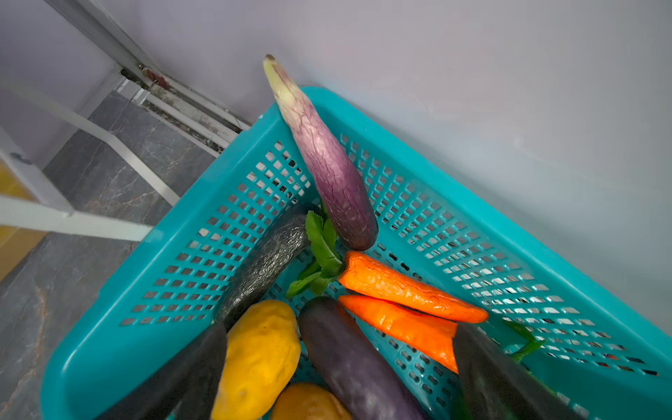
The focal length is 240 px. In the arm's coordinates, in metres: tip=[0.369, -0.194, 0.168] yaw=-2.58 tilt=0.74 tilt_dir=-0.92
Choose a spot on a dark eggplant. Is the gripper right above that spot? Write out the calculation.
Dark eggplant: at (349, 363)
Spot straight below the gripper: (347, 298)
Gap right in the image ≈ 0.002 m
Gap up in the image ≈ -0.042 m
Image right, in the arm's axes = (cos(yaw), sin(yaw)) = (cos(-2.58), sin(-2.58)) = (-0.846, -0.533)
Image up, in the arm's axes = (-sin(yaw), cos(yaw)) = (0.533, -0.846)
Move = gap right × image right + gap up × image up = 0.002 × (-0.846, -0.533) + (-0.042) × (0.533, -0.846) = (-0.024, 0.034) m
New position = tip + move = (0.369, -0.194) + (-0.024, 0.034) = (0.345, -0.160) m
Length of the move = √((-0.024)² + 0.034²) = 0.042 m
Lined up (within 0.02 m)? 0.042 ≥ 0.02, so no
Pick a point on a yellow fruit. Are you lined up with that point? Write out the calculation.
Yellow fruit: at (258, 356)
Spot straight below the gripper: (347, 298)
Gap right in the image ≈ -0.068 m
Gap up in the image ≈ -0.035 m
Image right, in the arm's axes = (cos(yaw), sin(yaw)) = (cos(-2.58), sin(-2.58)) = (-0.846, -0.533)
Image up, in the arm's axes = (-sin(yaw), cos(yaw)) = (0.533, -0.846)
Move = gap right × image right + gap up × image up = -0.068 × (-0.846, -0.533) + (-0.035) × (0.533, -0.846) = (0.039, 0.066) m
New position = tip + move = (0.369, -0.194) + (0.039, 0.066) = (0.408, -0.128) m
Length of the move = √(0.039² + 0.066²) = 0.077 m
Lined up (within 0.02 m)? 0.077 ≥ 0.02, so no
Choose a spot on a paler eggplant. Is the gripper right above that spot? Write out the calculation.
Paler eggplant: at (327, 167)
Spot straight below the gripper: (347, 298)
Gap right in the image ≈ -0.011 m
Gap up in the image ≈ 0.095 m
Image right, in the arm's axes = (cos(yaw), sin(yaw)) = (cos(-2.58), sin(-2.58)) = (-0.846, -0.533)
Image up, in the arm's axes = (-sin(yaw), cos(yaw)) = (0.533, -0.846)
Move = gap right × image right + gap up × image up = -0.011 × (-0.846, -0.533) + 0.095 × (0.533, -0.846) = (0.060, -0.075) m
New position = tip + move = (0.369, -0.194) + (0.060, -0.075) = (0.429, -0.269) m
Length of the move = √(0.060² + (-0.075)²) = 0.096 m
Lined up (within 0.02 m)? 0.096 ≥ 0.02, so no
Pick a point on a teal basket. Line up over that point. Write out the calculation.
Teal basket: at (109, 349)
Spot straight below the gripper: (347, 298)
Gap right in the image ≈ -0.161 m
Gap up in the image ≈ -0.024 m
Image right, in the arm's axes = (cos(yaw), sin(yaw)) = (cos(-2.58), sin(-2.58)) = (-0.846, -0.533)
Image up, in the arm's axes = (-sin(yaw), cos(yaw)) = (0.533, -0.846)
Move = gap right × image right + gap up × image up = -0.161 × (-0.846, -0.533) + (-0.024) × (0.533, -0.846) = (0.123, 0.106) m
New position = tip + move = (0.369, -0.194) + (0.123, 0.106) = (0.492, -0.088) m
Length of the move = √(0.123² + 0.106²) = 0.162 m
Lined up before the move (within 0.02 m)? 0.162 ≥ 0.02, so no
